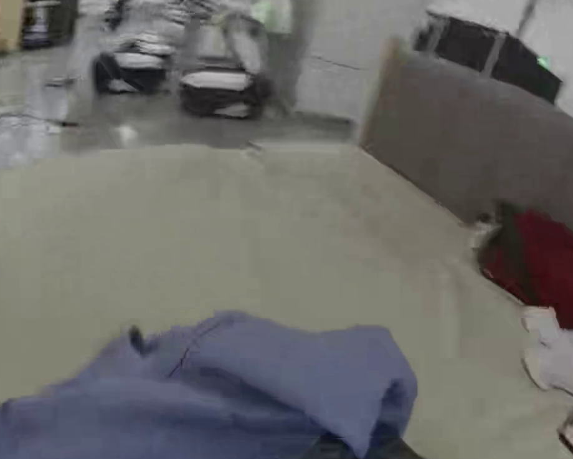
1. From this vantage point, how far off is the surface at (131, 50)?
10.0 feet from the camera.
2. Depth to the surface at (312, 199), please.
It's about 2.4 feet away.
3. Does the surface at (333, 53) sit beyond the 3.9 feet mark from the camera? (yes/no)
Yes.
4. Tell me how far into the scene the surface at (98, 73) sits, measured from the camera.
Somewhere near 9.3 feet.
